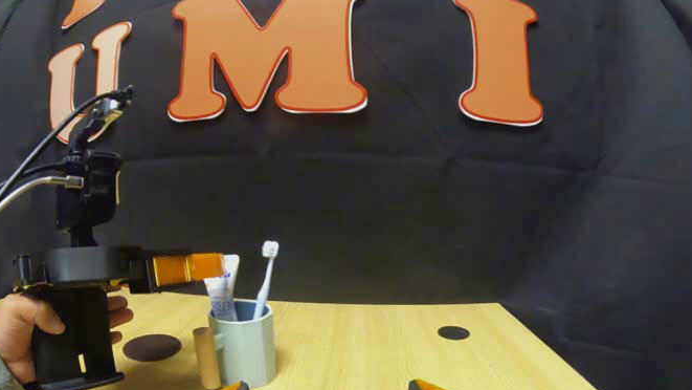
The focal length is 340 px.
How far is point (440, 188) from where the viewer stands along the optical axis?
2.043ft

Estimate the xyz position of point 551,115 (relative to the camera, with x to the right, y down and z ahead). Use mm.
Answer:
(419, -200, 581)

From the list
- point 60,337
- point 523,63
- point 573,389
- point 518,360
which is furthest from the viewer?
point 523,63

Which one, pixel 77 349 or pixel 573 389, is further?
pixel 573 389

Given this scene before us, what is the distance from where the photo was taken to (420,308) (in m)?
0.65

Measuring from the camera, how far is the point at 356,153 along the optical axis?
0.61 metres

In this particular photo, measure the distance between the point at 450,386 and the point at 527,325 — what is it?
1.330ft

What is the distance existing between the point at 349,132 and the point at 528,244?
17.87 inches

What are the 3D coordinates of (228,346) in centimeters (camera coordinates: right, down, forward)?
(-14.0, 20.1, 34.2)

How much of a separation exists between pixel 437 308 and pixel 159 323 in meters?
0.56

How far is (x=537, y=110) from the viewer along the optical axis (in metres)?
0.58

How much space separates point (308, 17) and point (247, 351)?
0.64 m

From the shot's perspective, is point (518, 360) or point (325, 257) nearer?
point (518, 360)

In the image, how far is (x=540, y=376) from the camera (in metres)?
0.35

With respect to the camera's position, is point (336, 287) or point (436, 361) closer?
point (436, 361)

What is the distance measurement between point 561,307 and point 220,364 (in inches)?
27.47

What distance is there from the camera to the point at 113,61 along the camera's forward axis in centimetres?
56.5

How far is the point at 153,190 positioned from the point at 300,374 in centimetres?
52.0

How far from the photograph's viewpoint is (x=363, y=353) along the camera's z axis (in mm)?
455

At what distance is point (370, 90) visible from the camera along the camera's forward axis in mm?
588

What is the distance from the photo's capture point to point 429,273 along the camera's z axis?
657mm

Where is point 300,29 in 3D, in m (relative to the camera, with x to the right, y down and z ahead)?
(-0.077, -0.358, 0.561)

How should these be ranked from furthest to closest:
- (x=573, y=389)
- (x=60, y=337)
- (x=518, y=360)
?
(x=518, y=360) → (x=573, y=389) → (x=60, y=337)
